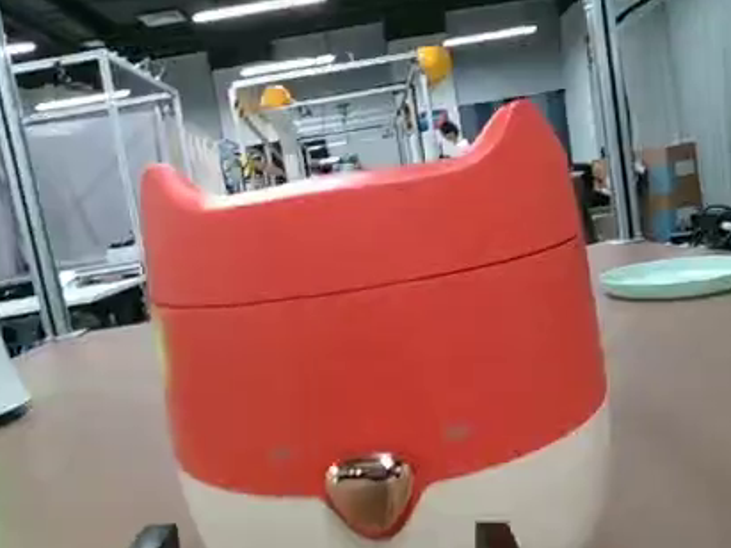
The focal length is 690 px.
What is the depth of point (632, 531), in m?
0.32
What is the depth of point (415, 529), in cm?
21.2
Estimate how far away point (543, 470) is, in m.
0.22
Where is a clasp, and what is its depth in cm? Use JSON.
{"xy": [369, 493], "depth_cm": 20.2}
